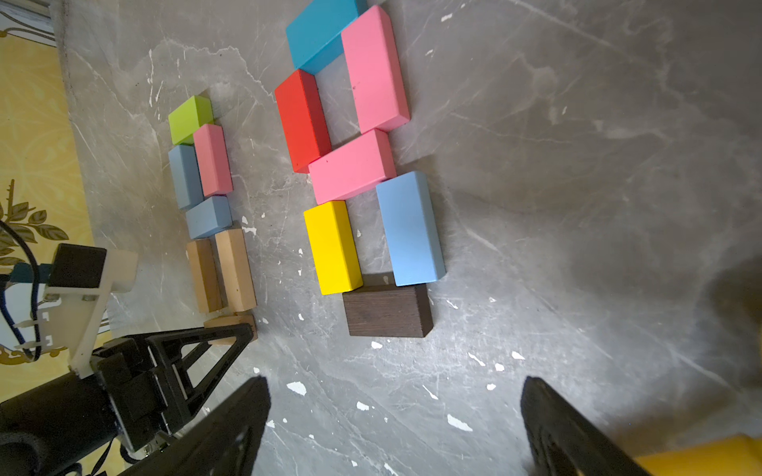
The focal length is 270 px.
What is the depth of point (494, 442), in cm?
16.1
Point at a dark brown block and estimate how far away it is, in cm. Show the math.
Location: (387, 311)
Edge pixels: (387, 285), (388, 336)
Span in the image = √((388 − 387)² + (336 − 285)²) = 51 px
True span ≈ 3.1 cm
Distance = focal length × true span ÷ span in the image = 270 × 3.1 ÷ 51 = 16.4 cm
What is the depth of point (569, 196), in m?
0.128
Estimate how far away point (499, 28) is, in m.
0.135
